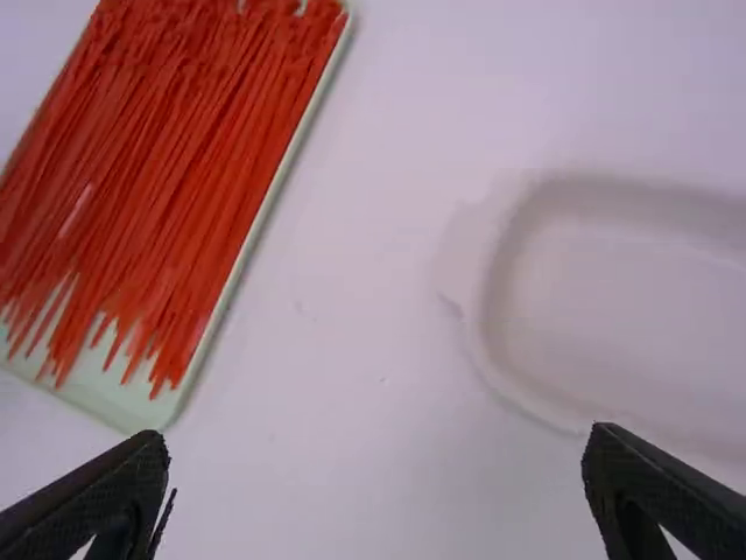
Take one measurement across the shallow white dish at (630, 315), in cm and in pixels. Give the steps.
Physical span ≈ 14.1 cm
Edge pixels: (574, 432), (627, 177)
Apparent span = √((627 − 574)² + (432 − 177)²) = 260 px
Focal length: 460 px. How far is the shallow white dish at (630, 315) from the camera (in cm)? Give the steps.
Depth = focal length × physical span / apparent span = 460 × 14.1 / 260 = 24.9 cm
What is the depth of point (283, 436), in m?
0.292
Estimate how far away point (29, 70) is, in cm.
43.9
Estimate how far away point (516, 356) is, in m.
0.273
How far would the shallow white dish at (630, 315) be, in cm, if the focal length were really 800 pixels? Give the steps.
Depth = focal length × physical span / apparent span = 800 × 14.1 / 260 = 43.4 cm
